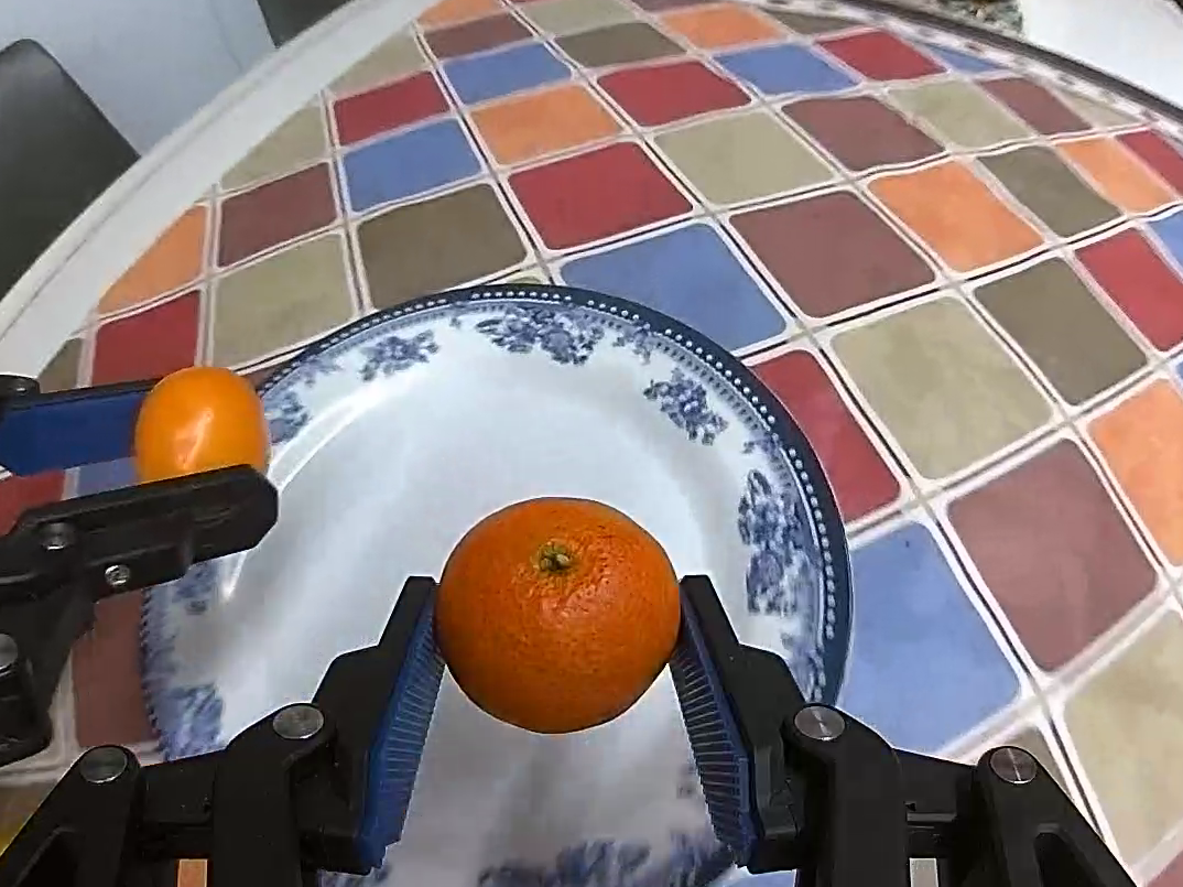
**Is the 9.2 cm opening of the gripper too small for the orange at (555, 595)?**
No

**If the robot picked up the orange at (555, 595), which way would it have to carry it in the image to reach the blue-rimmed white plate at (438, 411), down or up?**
up

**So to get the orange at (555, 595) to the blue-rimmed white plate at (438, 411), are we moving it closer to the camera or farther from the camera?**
farther

